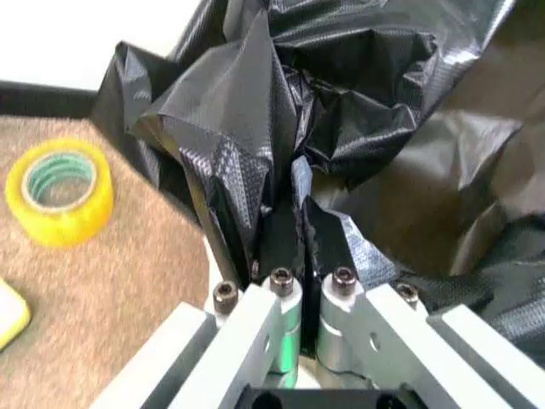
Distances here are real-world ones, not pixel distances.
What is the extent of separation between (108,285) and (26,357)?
100mm

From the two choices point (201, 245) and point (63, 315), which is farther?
point (201, 245)

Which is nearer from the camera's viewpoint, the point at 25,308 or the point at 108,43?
the point at 25,308

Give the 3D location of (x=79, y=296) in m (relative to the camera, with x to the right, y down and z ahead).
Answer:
(-0.258, 0.089, 0.366)

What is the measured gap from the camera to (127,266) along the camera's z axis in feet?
1.310

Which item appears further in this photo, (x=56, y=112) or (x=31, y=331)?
(x=56, y=112)

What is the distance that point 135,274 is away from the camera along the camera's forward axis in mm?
398

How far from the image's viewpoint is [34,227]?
36.5 cm

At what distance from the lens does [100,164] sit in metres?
0.414

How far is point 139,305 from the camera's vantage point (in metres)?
0.381

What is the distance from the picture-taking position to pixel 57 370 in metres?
0.325

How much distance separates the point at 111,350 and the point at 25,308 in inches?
4.14

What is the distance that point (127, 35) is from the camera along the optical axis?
405mm

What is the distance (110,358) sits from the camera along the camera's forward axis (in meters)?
0.344

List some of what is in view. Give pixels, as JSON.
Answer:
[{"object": "garbage bag", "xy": [255, 128]}]

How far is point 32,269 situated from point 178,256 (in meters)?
0.186

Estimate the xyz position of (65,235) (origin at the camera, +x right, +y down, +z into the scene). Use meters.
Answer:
(-0.288, 0.029, 0.380)

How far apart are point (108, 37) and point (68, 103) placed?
0.128m
